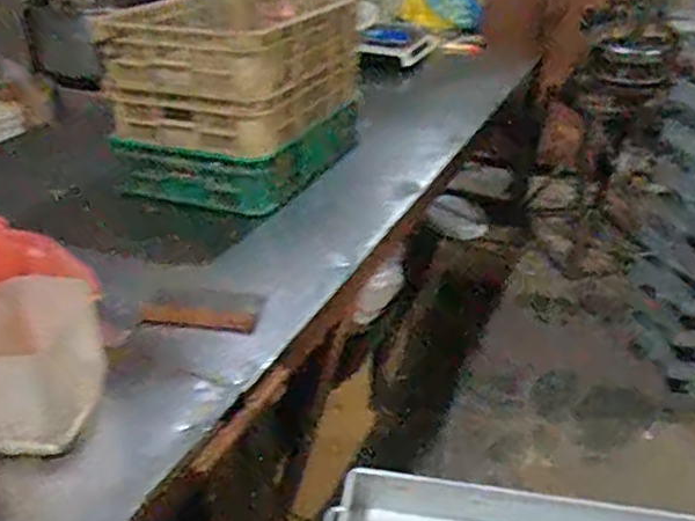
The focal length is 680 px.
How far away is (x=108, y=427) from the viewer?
3.235ft

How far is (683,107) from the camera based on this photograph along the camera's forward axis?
204.4cm

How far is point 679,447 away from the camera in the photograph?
236.2 centimetres

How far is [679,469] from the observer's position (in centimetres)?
240.5

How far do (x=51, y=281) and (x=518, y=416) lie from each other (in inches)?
62.86

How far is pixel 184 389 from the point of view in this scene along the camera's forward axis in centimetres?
107.5

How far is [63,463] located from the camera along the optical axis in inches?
37.52

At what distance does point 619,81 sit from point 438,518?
2.328 m

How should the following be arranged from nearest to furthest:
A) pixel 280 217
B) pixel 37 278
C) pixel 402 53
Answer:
pixel 37 278
pixel 280 217
pixel 402 53

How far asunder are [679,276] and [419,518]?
1.640 metres

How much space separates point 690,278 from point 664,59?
0.984 m

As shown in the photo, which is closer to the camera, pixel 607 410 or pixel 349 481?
pixel 349 481

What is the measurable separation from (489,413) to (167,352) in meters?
1.345

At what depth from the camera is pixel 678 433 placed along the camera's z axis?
92.12 inches

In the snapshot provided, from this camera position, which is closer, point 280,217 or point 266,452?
point 266,452

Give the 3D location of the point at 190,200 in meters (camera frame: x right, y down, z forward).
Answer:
(-0.342, -0.130, 1.486)

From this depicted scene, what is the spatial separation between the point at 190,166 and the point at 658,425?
1786 millimetres

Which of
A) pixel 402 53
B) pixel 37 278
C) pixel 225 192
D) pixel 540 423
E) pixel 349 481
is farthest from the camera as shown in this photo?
pixel 402 53

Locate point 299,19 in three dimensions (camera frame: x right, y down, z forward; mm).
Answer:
(-109, -548, 1537)

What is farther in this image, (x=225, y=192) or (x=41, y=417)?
(x=225, y=192)

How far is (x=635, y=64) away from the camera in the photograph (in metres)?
2.607

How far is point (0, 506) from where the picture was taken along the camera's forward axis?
3.083ft

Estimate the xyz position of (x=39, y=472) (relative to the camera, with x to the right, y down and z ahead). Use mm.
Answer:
(-423, 292, 946)
